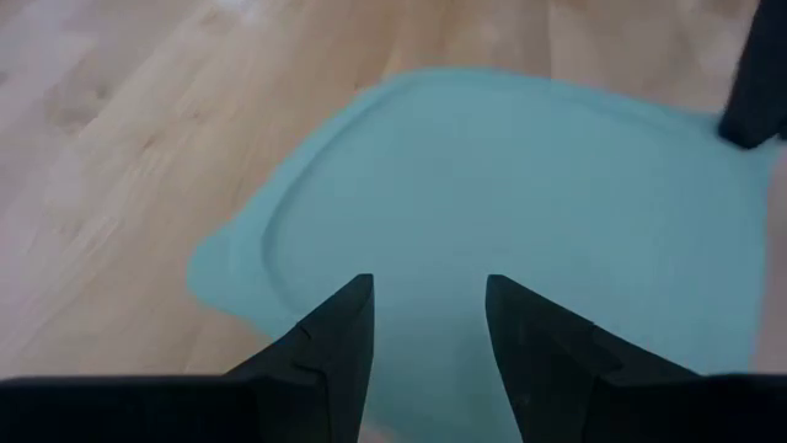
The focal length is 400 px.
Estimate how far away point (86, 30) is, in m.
0.318
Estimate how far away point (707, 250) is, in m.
0.239
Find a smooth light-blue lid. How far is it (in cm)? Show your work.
Position in the image: (517, 211)
Endpoints: (219, 230), (762, 294)
Size in pixels = √((762 − 219)² + (294 − 230)²) = 547 px
True size ≈ 31.2 cm
Distance = focal length × true size ÷ size in pixels = 400 × 31.2 ÷ 547 = 22.8 cm
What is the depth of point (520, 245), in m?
0.231
